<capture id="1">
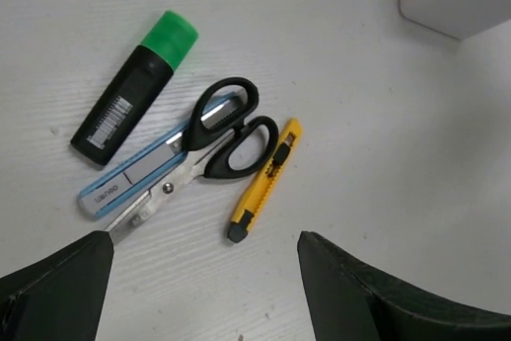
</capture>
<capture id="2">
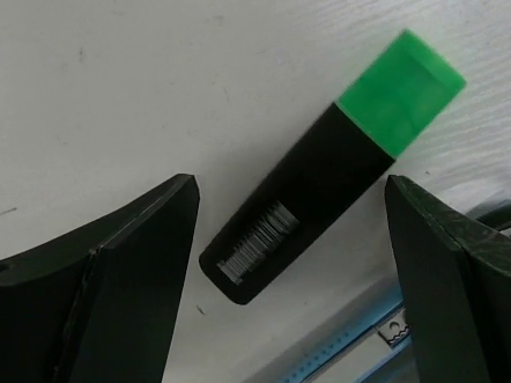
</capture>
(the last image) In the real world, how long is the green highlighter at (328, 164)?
Probably 10.8 centimeters.
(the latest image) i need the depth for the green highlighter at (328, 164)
Roughly 14.1 centimeters.
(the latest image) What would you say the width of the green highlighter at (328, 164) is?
I'd put it at 2.7 centimeters.
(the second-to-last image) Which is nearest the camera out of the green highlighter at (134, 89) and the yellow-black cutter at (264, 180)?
The closer one is the green highlighter.
